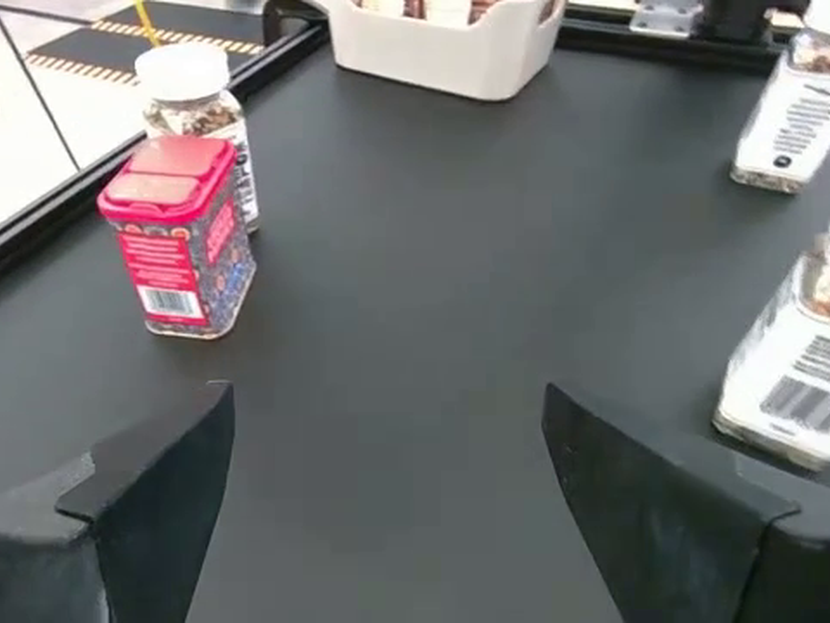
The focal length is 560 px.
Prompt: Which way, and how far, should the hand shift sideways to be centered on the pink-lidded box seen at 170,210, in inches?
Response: left 3.2

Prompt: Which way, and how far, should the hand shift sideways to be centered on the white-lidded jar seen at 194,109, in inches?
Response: left 3.2

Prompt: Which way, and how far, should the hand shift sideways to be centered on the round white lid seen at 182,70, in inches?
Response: left 3.5

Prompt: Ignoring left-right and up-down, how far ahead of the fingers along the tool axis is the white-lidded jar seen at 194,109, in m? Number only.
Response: 0.208

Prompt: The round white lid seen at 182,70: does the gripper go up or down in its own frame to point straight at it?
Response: up

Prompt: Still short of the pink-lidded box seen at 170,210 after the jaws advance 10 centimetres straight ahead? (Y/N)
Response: Y.

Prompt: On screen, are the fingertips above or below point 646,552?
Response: Above.

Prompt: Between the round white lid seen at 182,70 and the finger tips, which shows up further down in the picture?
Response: The finger tips.

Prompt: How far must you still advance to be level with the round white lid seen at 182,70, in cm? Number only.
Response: 21.1

